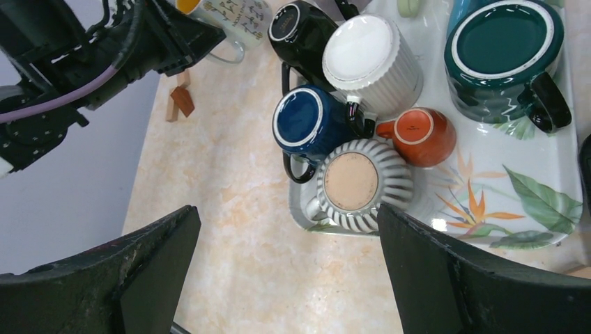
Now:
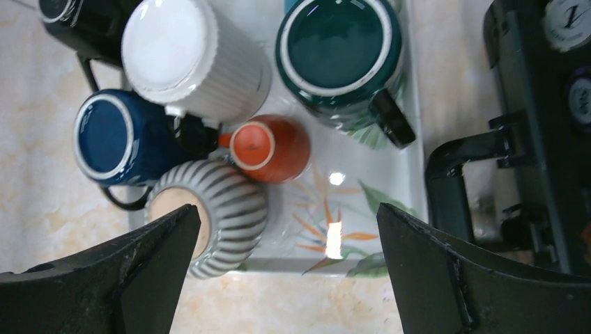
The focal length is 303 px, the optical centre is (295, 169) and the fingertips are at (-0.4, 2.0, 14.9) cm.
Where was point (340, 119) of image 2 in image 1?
[491, 108]
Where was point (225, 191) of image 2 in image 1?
[388, 158]
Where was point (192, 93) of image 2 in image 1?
[375, 82]
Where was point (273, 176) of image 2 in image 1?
[425, 155]
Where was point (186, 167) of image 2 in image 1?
[357, 141]
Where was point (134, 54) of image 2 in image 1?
[335, 54]
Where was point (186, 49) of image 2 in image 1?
[377, 50]
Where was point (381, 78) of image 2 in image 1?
[542, 64]
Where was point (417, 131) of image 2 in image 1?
[570, 120]
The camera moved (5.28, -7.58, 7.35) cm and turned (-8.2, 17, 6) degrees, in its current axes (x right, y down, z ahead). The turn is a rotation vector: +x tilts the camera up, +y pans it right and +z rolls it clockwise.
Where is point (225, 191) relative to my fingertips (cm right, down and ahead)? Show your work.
In image 1: (388, 158)
Lens distortion: small
Without the rotation = (388, 158) rotated by (8.2, -17, -6) degrees = (292, 110)
Disparity in y = 110 - 191 = -81 px
Pixels from centre = 110 - 169 = -59 px
Depth = (focal length * move down - pixels from centre * move ahead) / disparity = (303 * (-7.58) - (-59) * 7.35) / (-81) = (-2296.74 - (-433.65)) / (-81) = -1863.09 / (-81) = 23.0 cm
Right of the camera = (x - centre x) * depth / focal length = (225 - 295) * 23.0 / 303 = -5.3 cm
Down from the camera = (y - centre y) * depth / focal length = (191 - 169) * 23.0 / 303 = 1.7 cm
Offset = (right, down, depth) - fingertips = (-5.3, 1.7, 23.0) - (-0.4, 2.0, 14.9) = (-4.9, -0.3, 8.1) cm
If I closed now, would that point be between the fingertips? no
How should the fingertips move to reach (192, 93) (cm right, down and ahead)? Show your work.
In image 1: (375, 82)
Lens distortion: small
Without the rotation = (375, 82) rotated by (8.2, -17, -6) degrees = (273, 32)
Disparity in x = 273 - 192 = 81 px
Pixels from centre = 273 - 295 = -22 px
Depth = (focal length * move right - pixels from centre * move ahead) / disparity = (303 * 5.28 - (-22) * 7.35) / 81 = (1599.84 - (-161.7)) / 81 = 1761.54 / 81 = 21.7 cm
Right of the camera = (x - centre x) * depth / focal length = (192 - 295) * 21.7 / 303 = -7.4 cm
Down from the camera = (y - centre y) * depth / focal length = (93 - 169) * 21.7 / 303 = -5.4 cm
Offset = (right, down, depth) - fingertips = (-7.4, -5.4, 21.7) - (-0.4, 2.0, 14.9) = (-7.0, -7.4, 6.8) cm
If I closed now, would that point be between the fingertips? no
